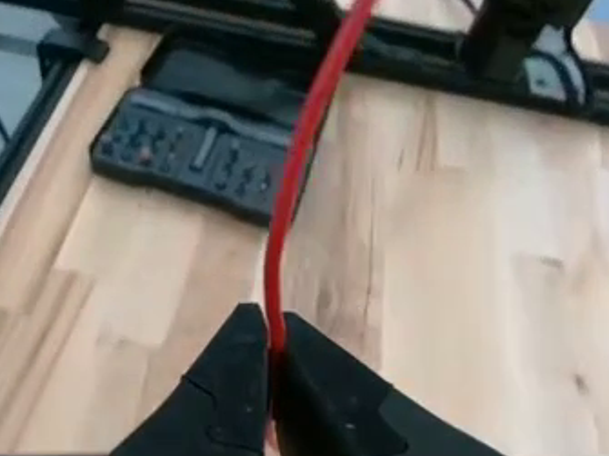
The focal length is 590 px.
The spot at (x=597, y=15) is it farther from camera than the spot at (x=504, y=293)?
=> Yes.
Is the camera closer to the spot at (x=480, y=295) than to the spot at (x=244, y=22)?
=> Yes.
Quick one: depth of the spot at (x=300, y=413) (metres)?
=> 0.081 metres.
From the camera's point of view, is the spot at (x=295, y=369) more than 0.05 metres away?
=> Yes.
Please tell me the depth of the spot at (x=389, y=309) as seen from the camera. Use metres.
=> 0.405 metres.
